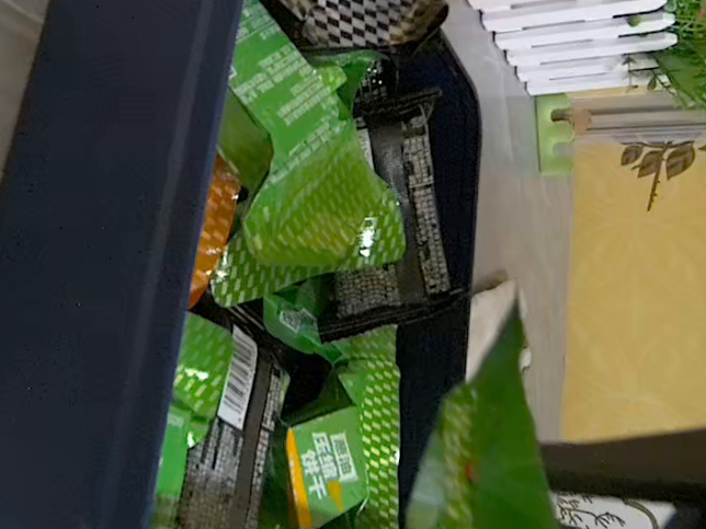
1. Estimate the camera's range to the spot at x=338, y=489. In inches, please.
Estimated at 10.5 inches.
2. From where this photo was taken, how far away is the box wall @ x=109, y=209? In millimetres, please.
About 147 millimetres from the camera.
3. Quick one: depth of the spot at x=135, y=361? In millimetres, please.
Estimated at 137 millimetres.
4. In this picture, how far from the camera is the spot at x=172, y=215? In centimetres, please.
Depth: 14.2 centimetres.
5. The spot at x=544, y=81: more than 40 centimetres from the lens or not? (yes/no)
Yes.
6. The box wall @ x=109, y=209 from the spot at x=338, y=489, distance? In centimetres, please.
Best guess: 15.0 centimetres.
